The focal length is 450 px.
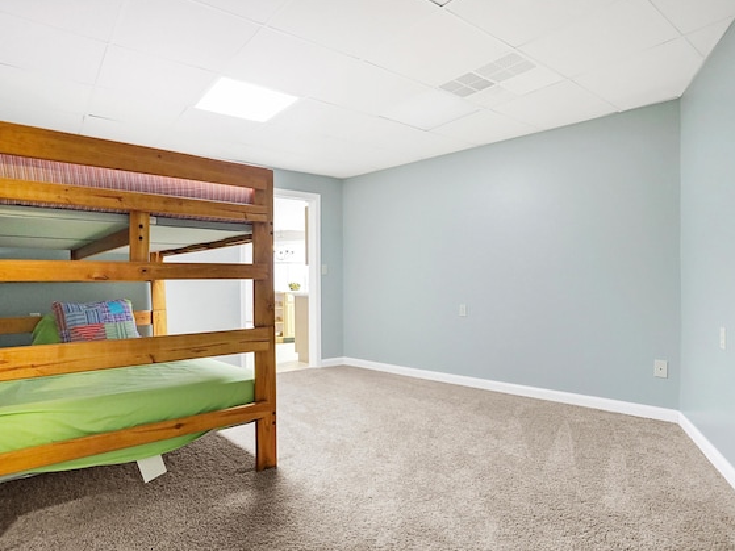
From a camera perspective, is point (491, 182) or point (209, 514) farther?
point (491, 182)

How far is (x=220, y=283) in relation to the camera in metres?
4.88

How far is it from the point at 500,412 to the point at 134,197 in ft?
9.28

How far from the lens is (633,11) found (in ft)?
7.17

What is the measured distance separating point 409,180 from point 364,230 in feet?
2.66

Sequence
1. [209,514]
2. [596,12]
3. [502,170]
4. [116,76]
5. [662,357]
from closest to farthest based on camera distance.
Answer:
[209,514]
[596,12]
[116,76]
[662,357]
[502,170]

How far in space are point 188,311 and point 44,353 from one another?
131 inches

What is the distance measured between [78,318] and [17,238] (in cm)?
70

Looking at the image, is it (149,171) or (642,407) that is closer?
(149,171)

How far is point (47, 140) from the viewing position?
1.61 m

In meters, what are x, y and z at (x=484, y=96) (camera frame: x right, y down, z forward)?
(0.80, -1.22, 3.14)

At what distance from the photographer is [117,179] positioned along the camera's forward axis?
1.81 m

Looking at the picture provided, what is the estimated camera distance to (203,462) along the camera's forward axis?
7.70 feet

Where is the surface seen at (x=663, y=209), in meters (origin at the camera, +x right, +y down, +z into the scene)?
(2.05, -0.46, 3.24)

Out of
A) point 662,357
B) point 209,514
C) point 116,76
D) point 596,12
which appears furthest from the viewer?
point 662,357

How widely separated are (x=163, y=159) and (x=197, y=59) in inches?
36.8

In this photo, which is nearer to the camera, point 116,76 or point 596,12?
point 596,12

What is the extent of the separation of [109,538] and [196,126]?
2.96 m

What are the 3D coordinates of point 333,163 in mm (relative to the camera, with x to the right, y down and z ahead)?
(-370, -1192, 4816)

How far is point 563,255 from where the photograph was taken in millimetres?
3735

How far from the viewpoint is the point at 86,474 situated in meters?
2.20

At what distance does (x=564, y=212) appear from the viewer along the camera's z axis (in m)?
3.73

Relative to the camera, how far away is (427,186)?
15.4 feet
